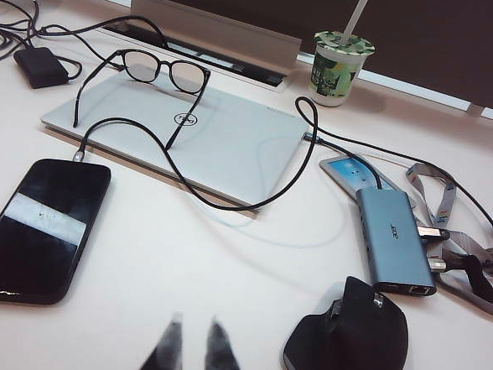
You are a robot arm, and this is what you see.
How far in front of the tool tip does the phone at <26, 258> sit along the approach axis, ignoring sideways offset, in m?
0.170 m.
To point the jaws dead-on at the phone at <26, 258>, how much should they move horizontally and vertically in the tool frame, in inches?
6.4 in left, 5.6 in down.
